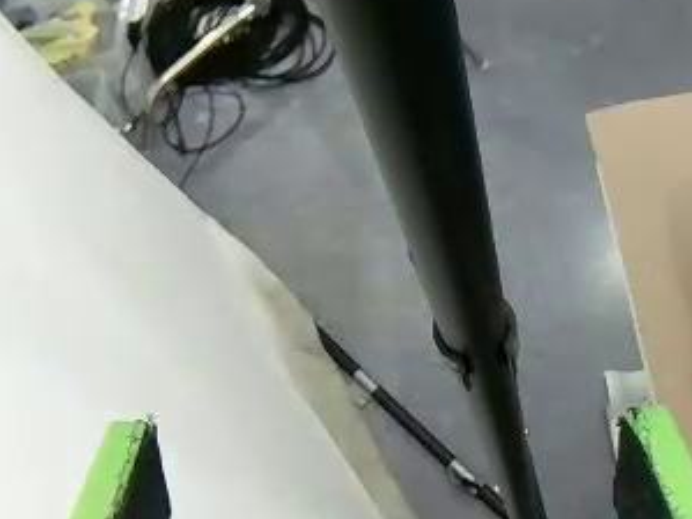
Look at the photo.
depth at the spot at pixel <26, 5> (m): 2.01
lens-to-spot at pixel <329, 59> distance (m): 1.83
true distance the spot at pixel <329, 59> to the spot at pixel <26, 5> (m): 0.85
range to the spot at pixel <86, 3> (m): 1.95
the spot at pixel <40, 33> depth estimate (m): 1.90
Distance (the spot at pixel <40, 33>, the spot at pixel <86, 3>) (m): 0.14
